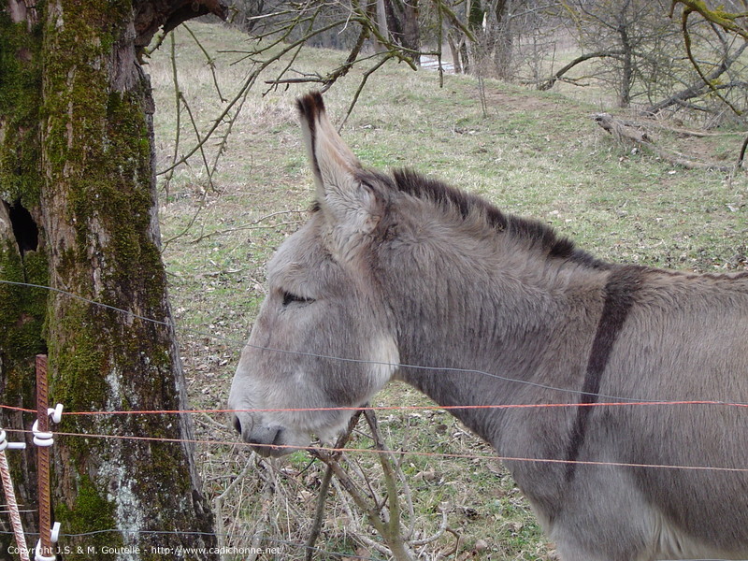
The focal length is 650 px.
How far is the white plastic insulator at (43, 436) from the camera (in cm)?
200.6
